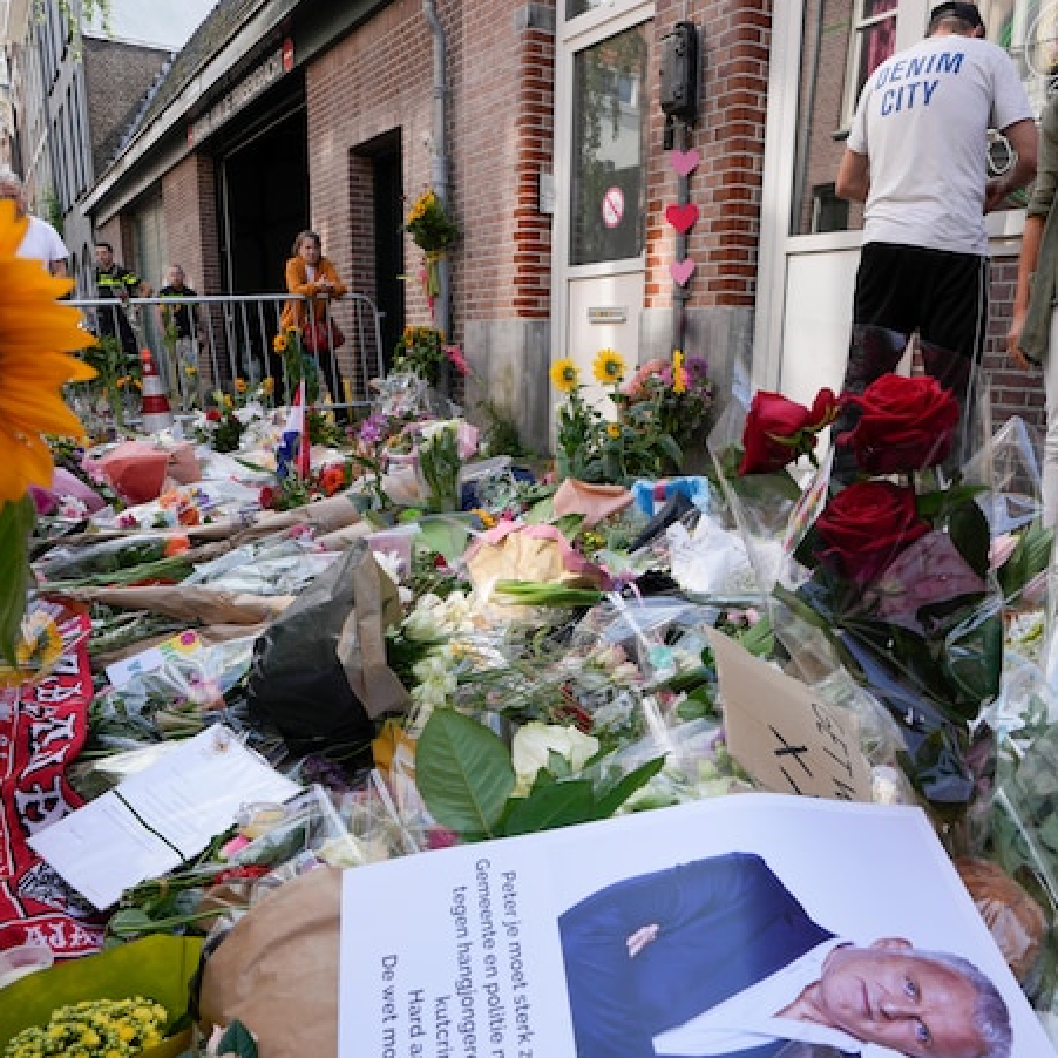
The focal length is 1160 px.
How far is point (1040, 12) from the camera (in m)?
3.652
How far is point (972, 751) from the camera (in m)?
1.313
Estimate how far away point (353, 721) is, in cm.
194.3
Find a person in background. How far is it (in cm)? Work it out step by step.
Pixel: (932, 198)
Edge pixels: (843, 428), (960, 1)
Apparent size = sqrt((960 - 843)**2 + (428 - 1)**2) = 443 px
True size ~ 122.0 cm
Distance from the camera = focal length * true size / apparent size = 1160 * 122.0 / 443 = 319.5 cm
